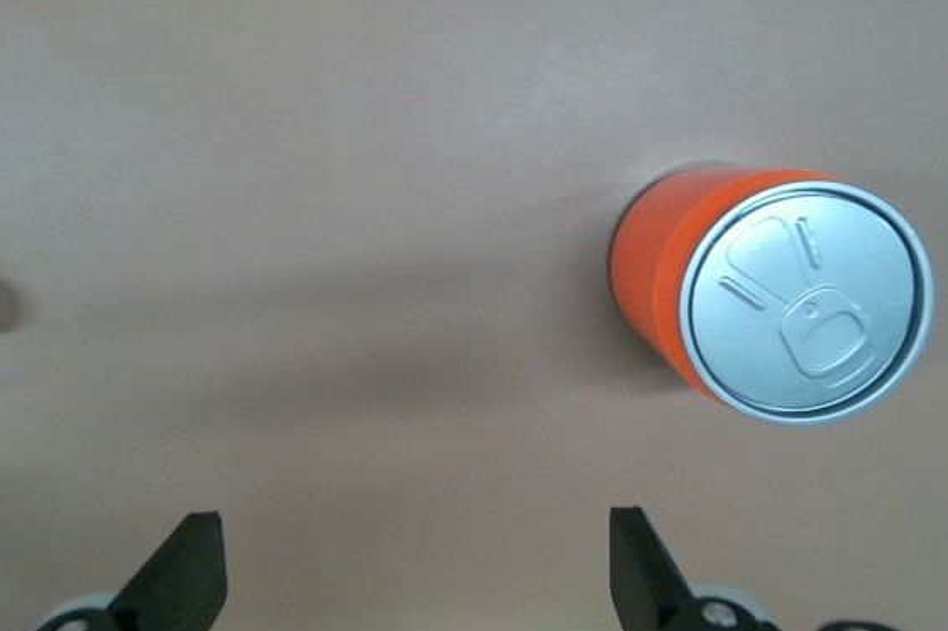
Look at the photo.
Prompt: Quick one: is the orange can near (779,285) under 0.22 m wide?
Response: yes

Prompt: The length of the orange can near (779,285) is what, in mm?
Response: 245 mm

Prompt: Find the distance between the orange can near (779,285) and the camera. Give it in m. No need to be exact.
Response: 0.43 m

